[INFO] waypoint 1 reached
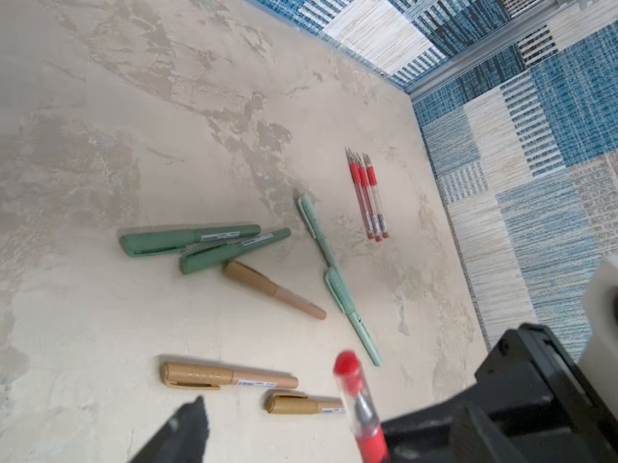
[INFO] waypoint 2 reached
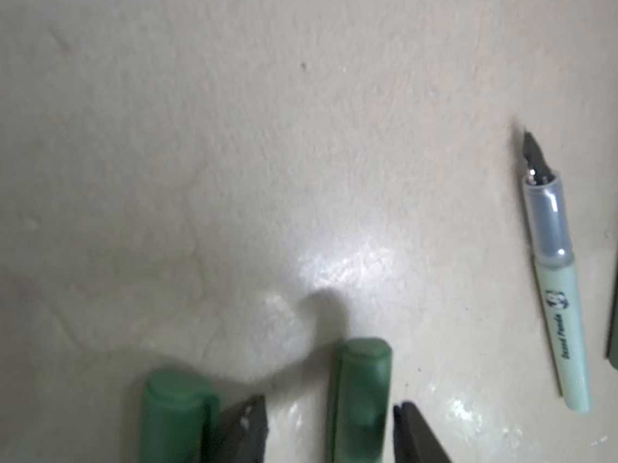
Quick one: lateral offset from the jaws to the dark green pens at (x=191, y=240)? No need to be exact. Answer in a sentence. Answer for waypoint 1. The arm's lateral step to align the jaws with the dark green pens at (x=191, y=240) is 114 millimetres to the left.
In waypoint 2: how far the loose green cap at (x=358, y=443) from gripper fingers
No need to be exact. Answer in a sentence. The gap between the jaw tips and the loose green cap at (x=358, y=443) is about 10 millimetres.
